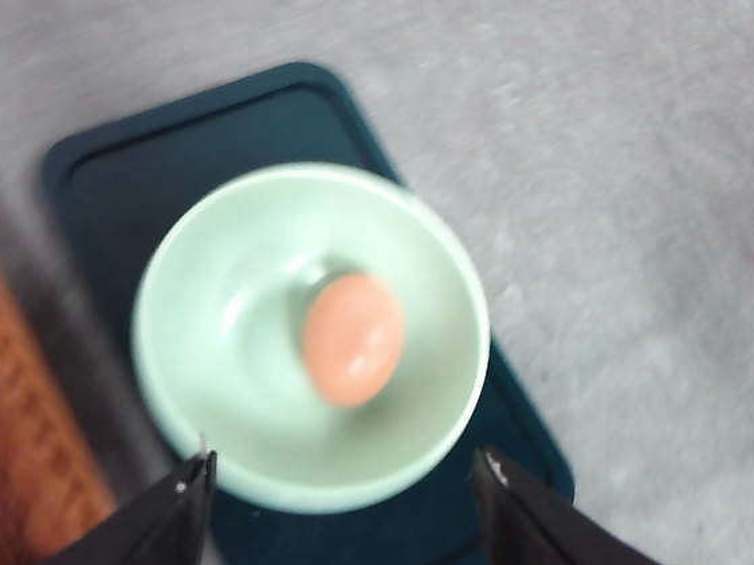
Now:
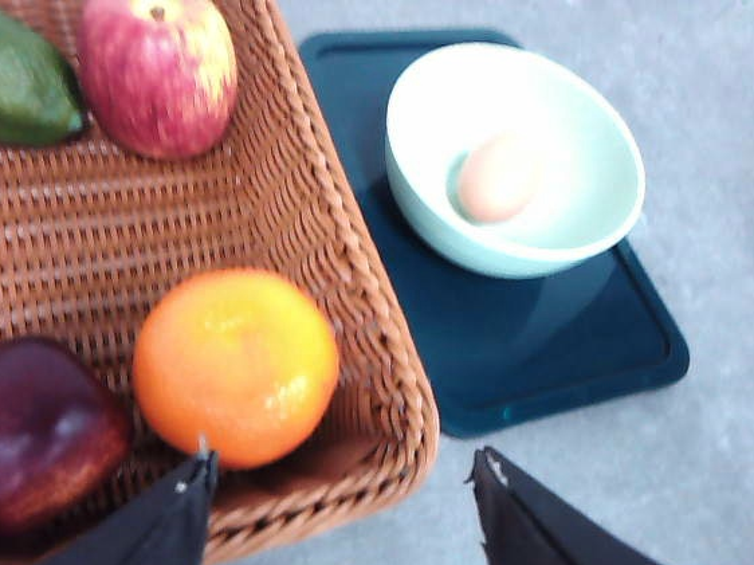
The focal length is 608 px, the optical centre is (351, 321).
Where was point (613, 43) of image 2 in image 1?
[469, 22]
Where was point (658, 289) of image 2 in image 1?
[537, 391]
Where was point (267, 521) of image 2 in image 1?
out of view
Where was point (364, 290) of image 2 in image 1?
out of view
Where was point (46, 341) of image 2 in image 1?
out of view
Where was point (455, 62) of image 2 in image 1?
[223, 205]
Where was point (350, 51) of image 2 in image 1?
[111, 153]
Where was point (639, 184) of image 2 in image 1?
[478, 341]
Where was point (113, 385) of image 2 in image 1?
out of view
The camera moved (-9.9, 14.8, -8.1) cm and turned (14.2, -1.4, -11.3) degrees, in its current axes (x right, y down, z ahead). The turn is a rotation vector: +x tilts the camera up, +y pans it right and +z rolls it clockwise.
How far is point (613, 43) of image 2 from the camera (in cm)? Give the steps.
In image 1: (469, 22)
Lens distortion: small
With the camera's turn undone = (469, 22) rotated by (-14.2, 1.4, 11.3) degrees = (513, 217)
Parallax in y = 217 - 43 = 174 px
Pixels from centre = 217 - 321 = -104 px
Depth = (focal length · move down - pixels from centre · move ahead) / parallax = (608 · 14.8 - (-104) · (-8.1)) / 174 = (8998.4 - 842.4) / 174 = 8156 / 174 = 46.9 cm
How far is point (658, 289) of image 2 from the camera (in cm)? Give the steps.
In image 1: (537, 391)
Lens distortion: small
With the camera's turn undone = (537, 391) rotated by (-14.2, 1.4, 11.3) degrees = (533, 593)
Parallax in y = 593 - 289 = 304 px
Pixels from centre = 593 - 321 = 272 px
Depth = (focal length · move down - pixels from centre · move ahead) / parallax = (608 · 14.8 - 272 · (-8.1)) / 304 = (8998.4 - (-2203.2)) / 304 = 11201.6 / 304 = 36.8 cm
